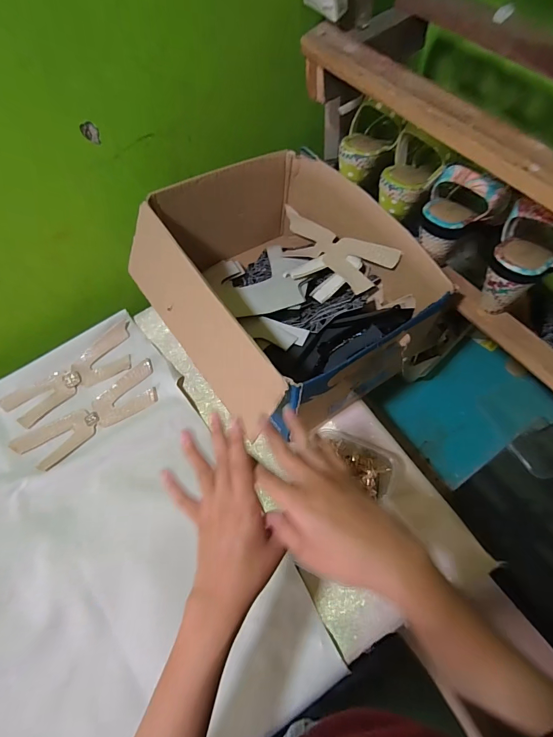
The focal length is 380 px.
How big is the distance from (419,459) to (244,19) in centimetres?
69.2

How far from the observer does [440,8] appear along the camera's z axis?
0.490m

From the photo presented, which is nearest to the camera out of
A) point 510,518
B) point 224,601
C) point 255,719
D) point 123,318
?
point 224,601

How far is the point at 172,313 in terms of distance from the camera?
531 mm

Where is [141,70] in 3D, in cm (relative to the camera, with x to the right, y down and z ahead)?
(-16.5, -36.3, 46.5)

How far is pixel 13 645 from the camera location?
472mm

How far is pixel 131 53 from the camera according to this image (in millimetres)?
448

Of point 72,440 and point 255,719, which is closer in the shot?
point 255,719

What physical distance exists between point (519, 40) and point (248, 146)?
14.70 inches

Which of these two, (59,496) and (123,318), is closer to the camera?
(59,496)

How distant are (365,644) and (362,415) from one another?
28.7cm

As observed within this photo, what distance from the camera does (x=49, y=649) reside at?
1.547ft

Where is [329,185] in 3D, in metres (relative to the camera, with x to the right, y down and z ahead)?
(0.082, -0.284, 0.590)

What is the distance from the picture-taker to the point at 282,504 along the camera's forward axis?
0.302 m

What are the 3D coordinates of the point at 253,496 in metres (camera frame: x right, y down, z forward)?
(-0.019, 0.108, 0.321)

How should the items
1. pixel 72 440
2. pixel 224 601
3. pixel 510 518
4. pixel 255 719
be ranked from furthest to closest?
pixel 510 518 → pixel 72 440 → pixel 255 719 → pixel 224 601

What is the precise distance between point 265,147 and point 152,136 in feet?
0.632

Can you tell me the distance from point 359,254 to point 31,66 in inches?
17.56

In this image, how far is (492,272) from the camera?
0.449 meters

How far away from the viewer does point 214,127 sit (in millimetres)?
567

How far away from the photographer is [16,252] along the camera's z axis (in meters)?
0.536

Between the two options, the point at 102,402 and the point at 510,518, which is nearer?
the point at 102,402

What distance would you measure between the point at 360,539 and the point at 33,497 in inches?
19.56
